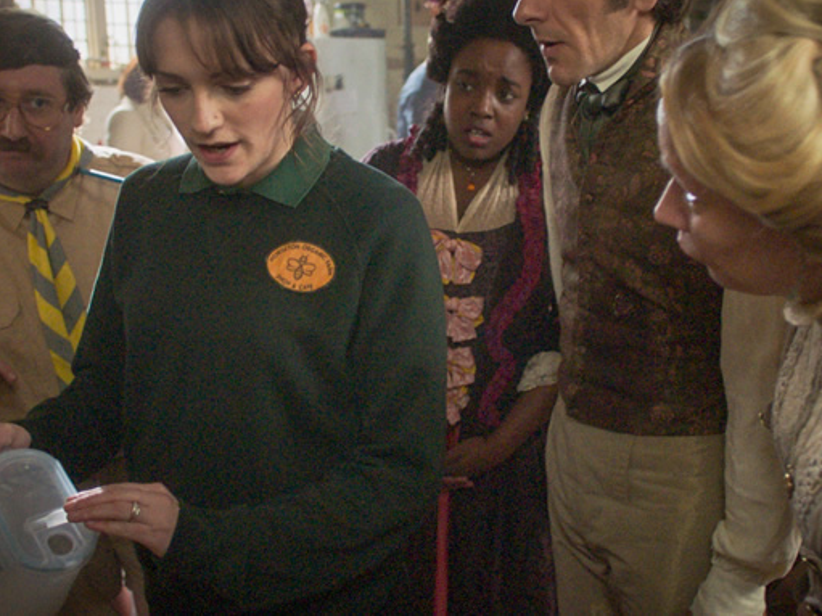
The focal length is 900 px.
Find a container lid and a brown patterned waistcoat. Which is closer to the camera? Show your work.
Container lid: at (29, 512), depth: about 85.8 cm
Brown patterned waistcoat: at (631, 277), depth: about 116.3 cm
Comparison: 85.8 < 116.3
Answer: container lid
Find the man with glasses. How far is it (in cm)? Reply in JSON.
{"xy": [0, 229], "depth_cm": 144.1}
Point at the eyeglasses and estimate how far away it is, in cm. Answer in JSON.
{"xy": [24, 105], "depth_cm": 137.6}
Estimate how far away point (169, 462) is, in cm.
98.9
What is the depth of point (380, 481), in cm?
89.7
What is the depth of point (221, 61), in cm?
91.7
